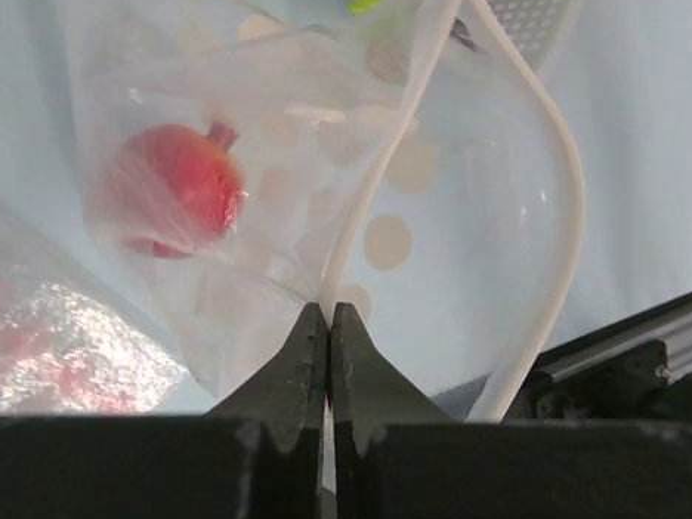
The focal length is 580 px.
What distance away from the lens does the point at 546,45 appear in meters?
0.43

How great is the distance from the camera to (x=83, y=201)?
39.6 centimetres

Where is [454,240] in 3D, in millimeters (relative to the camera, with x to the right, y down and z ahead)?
(104, -20, 543)

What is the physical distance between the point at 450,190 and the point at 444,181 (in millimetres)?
11

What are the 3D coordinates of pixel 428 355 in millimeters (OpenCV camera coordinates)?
(80, 91, 555)

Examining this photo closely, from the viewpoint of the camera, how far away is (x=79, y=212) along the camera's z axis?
0.40 metres

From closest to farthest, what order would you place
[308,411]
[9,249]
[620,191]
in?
1. [308,411]
2. [9,249]
3. [620,191]

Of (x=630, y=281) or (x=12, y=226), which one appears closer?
(x=12, y=226)

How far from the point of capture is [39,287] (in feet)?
1.29

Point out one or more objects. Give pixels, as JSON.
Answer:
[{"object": "red fruit", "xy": [173, 187]}, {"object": "pale zipper", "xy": [398, 136]}]

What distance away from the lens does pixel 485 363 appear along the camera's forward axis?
588 mm

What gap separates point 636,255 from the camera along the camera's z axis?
0.66 metres

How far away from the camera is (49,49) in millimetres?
374

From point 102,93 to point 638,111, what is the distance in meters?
0.55

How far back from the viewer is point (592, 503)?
3.0 centimetres

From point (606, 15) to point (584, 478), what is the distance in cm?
66.3

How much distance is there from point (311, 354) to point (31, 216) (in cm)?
35.7

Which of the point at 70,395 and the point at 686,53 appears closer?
the point at 70,395
